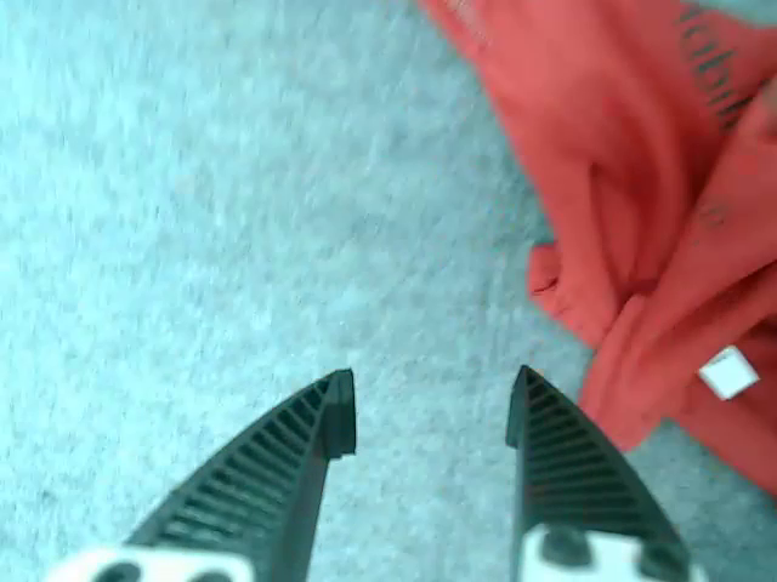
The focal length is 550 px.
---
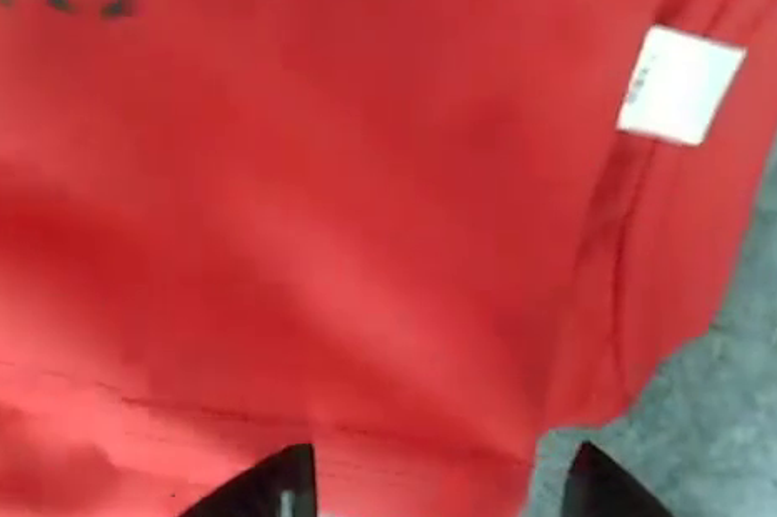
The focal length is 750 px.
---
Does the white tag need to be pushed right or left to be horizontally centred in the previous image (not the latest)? left
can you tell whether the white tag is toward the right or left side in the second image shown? right
